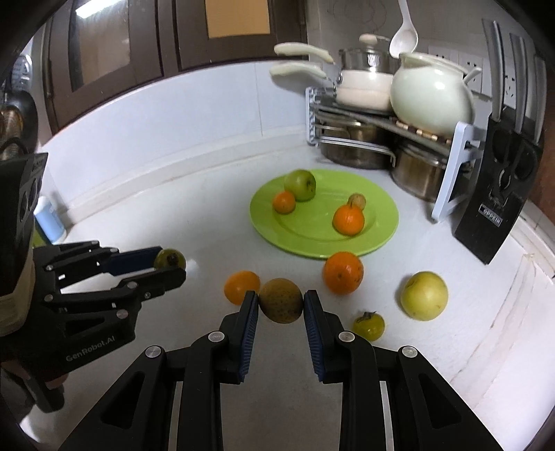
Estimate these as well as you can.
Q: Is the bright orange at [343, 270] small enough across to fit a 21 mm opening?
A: No
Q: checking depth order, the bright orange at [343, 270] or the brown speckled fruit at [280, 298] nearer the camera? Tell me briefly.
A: The closer one is the brown speckled fruit.
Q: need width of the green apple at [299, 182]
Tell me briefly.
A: 49 mm, roughly.
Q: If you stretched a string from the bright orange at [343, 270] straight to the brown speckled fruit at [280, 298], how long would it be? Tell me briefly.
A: My estimate is 101 mm.
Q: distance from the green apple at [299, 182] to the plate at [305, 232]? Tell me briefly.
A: About 80 mm apart.
